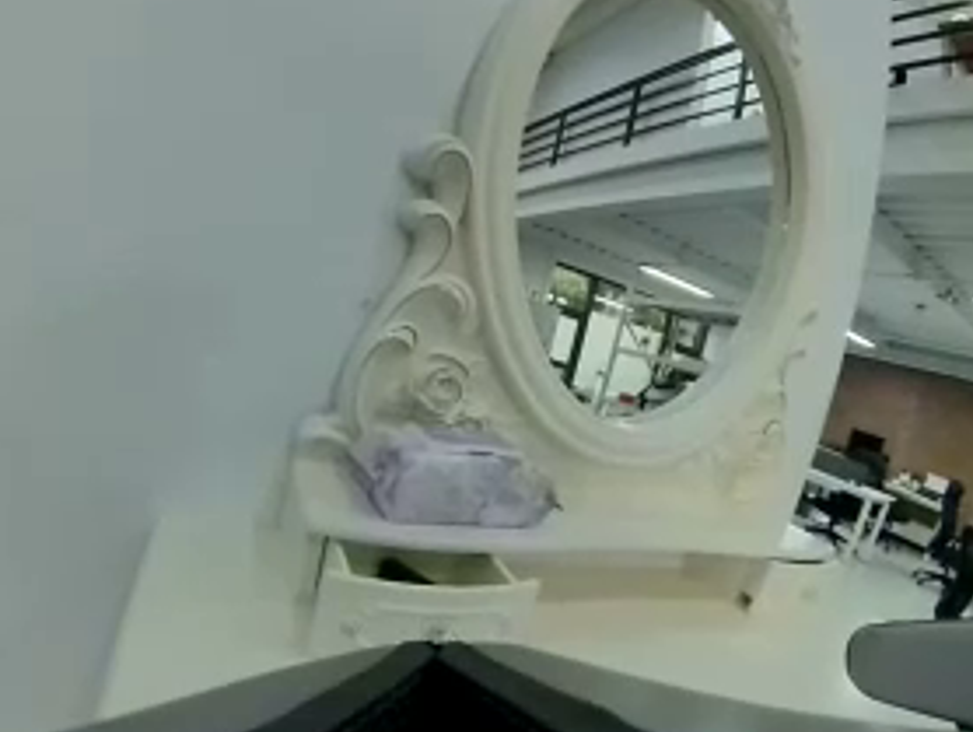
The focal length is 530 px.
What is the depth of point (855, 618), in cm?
62.0
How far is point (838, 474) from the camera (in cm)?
485.6
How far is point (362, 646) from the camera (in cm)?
34.4
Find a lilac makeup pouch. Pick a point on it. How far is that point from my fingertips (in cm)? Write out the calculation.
Where the fingertips would meet: at (464, 633), depth ~ 11.0 cm
Lilac makeup pouch: at (453, 485), depth ~ 41.8 cm
Forward = object depth - fingertip depth = 41.8 - 11.0 = 30.8 cm
Right of the fingertips ~ 1.2 cm
Down from the fingertips ~ 2.3 cm
Straight-line distance = sqrt(forward**2 + right**2 + down**2) = sqrt(30.8**2 + 1.2**2 + 2.3**2) = 30.9 cm
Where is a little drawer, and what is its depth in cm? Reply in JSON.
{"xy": [425, 590], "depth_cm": 34.9}
